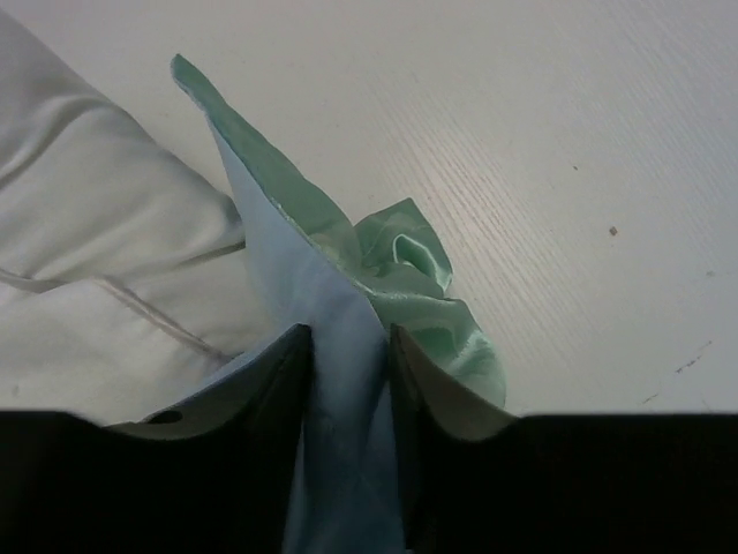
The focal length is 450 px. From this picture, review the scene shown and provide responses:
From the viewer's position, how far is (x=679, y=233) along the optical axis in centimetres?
33.1

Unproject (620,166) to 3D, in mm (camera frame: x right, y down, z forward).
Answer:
(190, -88, 338)

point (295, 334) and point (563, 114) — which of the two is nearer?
point (295, 334)

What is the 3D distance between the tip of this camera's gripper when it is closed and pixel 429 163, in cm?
24.6

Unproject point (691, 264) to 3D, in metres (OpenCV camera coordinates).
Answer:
(0.238, -0.014, 0.330)

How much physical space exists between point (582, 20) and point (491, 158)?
125 mm

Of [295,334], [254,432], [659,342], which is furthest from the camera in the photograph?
[659,342]

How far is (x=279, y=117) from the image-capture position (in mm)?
382

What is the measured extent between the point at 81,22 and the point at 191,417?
19.49 inches

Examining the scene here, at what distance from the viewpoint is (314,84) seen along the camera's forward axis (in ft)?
1.238

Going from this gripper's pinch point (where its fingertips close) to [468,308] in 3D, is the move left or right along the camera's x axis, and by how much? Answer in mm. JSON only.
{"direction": "right", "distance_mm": 84}

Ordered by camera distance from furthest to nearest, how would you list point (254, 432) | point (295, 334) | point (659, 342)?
point (659, 342) > point (295, 334) > point (254, 432)

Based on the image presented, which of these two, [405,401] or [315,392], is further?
[315,392]

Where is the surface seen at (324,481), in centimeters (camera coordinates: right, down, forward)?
(-1.4, 6.0, 13.7)

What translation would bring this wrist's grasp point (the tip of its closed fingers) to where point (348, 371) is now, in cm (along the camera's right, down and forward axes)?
(0.0, 1.0, -1.2)

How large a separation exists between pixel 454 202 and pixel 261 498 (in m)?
0.312

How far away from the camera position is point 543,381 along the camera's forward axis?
34.7 cm

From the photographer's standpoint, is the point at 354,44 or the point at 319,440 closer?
the point at 319,440

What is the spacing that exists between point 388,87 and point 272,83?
100 millimetres

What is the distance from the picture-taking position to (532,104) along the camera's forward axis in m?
0.349

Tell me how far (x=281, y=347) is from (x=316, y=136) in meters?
0.294

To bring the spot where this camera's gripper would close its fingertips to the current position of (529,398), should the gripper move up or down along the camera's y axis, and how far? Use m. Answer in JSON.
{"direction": "down", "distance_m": 0.072}

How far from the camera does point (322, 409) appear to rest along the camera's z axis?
0.136 meters

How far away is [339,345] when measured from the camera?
14.0cm

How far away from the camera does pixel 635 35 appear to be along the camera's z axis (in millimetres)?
337

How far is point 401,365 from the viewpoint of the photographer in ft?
0.350

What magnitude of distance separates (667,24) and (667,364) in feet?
0.829
